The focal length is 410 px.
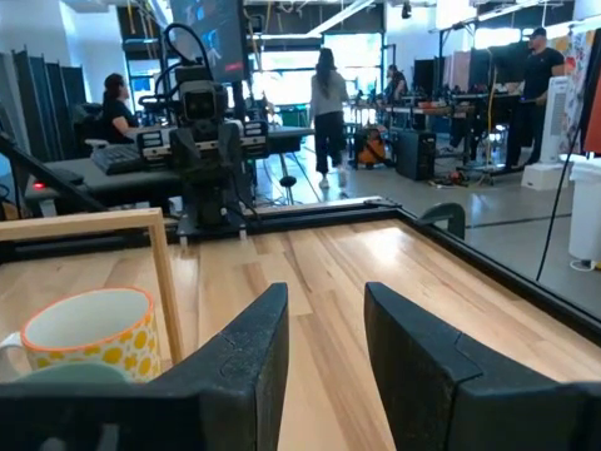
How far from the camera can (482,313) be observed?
47.0 centimetres

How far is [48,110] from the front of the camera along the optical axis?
13.208 feet

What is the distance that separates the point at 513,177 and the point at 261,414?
17.871 ft

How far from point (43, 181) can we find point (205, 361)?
2.375 feet

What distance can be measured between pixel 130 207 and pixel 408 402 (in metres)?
1.030

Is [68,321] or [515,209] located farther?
[515,209]

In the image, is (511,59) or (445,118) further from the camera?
(445,118)

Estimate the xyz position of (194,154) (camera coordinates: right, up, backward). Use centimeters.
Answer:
(-13.6, 9.1, -52.2)

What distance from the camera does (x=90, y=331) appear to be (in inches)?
12.26

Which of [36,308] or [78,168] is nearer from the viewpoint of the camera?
[36,308]

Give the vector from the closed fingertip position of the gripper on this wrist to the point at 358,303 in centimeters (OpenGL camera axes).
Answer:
(6.3, -7.7, -39.5)

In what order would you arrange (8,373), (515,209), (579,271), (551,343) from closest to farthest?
(8,373) < (551,343) < (579,271) < (515,209)

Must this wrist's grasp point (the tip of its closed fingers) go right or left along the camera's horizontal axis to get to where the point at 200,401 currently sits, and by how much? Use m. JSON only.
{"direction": "left", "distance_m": 0.017}

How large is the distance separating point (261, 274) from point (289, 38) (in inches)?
193.63

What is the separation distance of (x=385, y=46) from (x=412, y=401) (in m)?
5.612

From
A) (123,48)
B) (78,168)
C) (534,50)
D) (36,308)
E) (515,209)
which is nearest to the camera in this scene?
(36,308)

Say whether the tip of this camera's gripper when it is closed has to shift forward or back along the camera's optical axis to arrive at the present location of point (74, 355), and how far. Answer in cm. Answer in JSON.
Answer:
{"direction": "forward", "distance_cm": 12.9}

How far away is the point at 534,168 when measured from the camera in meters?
4.284

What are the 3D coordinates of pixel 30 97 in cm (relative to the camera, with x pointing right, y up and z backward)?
(-259.5, 123.5, -384.7)

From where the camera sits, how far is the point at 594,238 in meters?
2.515

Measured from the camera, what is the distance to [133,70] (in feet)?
15.626

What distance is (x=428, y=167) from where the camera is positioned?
479.2cm

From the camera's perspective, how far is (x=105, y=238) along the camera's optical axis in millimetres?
726

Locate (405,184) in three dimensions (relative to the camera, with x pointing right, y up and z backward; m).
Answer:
(1.198, 0.466, -4.708)

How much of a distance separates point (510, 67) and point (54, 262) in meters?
4.880

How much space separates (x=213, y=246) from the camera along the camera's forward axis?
723 millimetres

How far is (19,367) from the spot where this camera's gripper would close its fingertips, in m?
0.280
